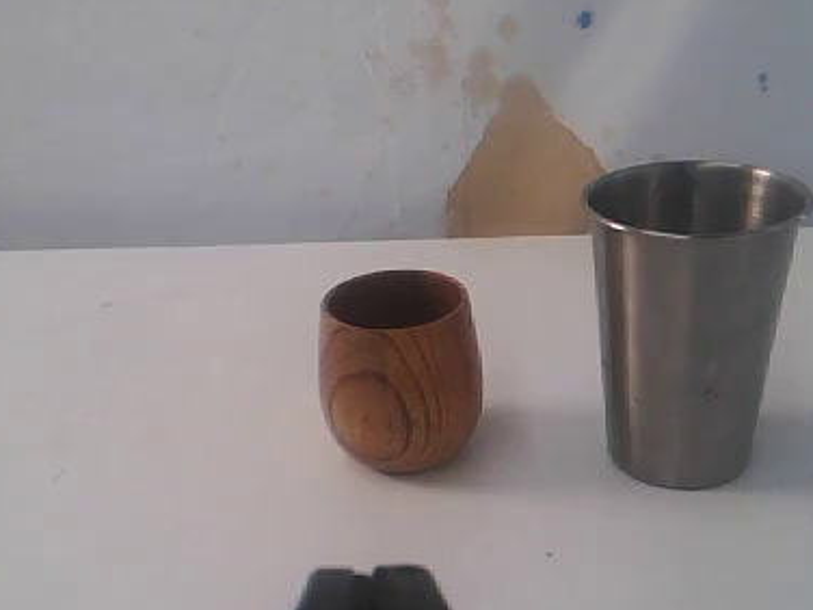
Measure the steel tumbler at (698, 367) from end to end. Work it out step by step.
Actual span ≈ 13.6 cm
Opposite edges: (698, 161), (698, 489)
Span in the image = 489 - 161 = 328 px
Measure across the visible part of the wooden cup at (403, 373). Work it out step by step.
Actual span ≈ 6.9 cm
Opposite edges: (318, 373), (481, 373)
Span in the image = 481 - 318 = 163 px
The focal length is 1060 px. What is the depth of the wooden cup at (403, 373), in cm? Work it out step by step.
Distance = focal length * actual span / span in the image = 1060 * 6.9 / 163 = 44.9 cm
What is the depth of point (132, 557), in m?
0.429
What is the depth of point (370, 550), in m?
0.421
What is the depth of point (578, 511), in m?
0.435
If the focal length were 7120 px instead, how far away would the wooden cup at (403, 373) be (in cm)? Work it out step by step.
Distance = focal length * actual span / span in the image = 7120 * 6.9 / 163 = 301.4 cm
